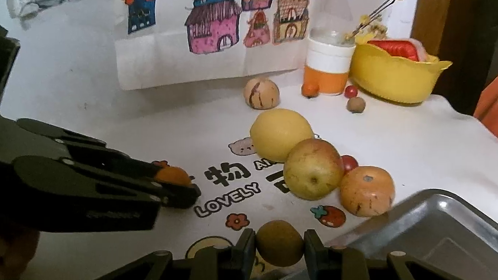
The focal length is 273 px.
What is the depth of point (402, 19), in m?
0.542
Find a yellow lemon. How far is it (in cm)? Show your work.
Position in the image: (281, 133)
Opposite edges: (255, 151), (301, 115)
Apparent span = √((301 − 255)² + (151 − 115)²) = 58 px
Physical span ≈ 6.0 cm
Depth = focal length × physical span / apparent span = 273 × 6.0 / 58 = 28.2 cm
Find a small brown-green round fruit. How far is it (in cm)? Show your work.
Position in the image: (279, 248)
Opposite edges: (264, 224), (295, 264)
Apparent span = √((295 − 264)² + (264 − 224)²) = 51 px
Physical span ≈ 2.7 cm
Depth = focal length × physical span / apparent span = 273 × 2.7 / 51 = 14.5 cm
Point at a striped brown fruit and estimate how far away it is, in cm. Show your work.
Position in the image: (261, 94)
Opposite edges: (243, 93), (279, 93)
Apparent span = 279 − 243 = 36 px
Physical span ≈ 5.2 cm
Depth = focal length × physical span / apparent span = 273 × 5.2 / 36 = 39.4 cm
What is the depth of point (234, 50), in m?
0.366
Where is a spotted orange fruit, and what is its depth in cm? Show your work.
Position in the image: (367, 191)
Opposite edges: (367, 165), (367, 217)
Apparent span = 217 − 165 = 52 px
Physical span ≈ 4.5 cm
Depth = focal length × physical span / apparent span = 273 × 4.5 / 52 = 23.6 cm
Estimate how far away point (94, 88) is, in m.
0.278
